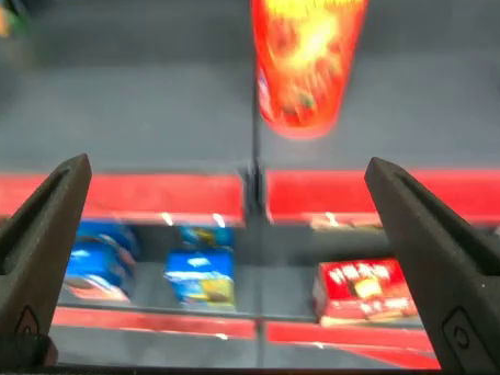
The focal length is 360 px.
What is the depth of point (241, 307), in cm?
64.8
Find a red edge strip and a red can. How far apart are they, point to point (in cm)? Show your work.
Red edge strip: at (133, 196), depth ≈ 31.6 cm
Red can: at (308, 13), depth ≈ 23.1 cm
Offset across the image ≈ 18.0 cm
Depth offset = 31.6 − 23.1 = 8.5 cm
Distance = √(offset across the image² + depth offset²) = √(18.0² + 8.5²) = 19.9 cm
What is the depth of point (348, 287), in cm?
53.6
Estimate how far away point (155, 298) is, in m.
0.664
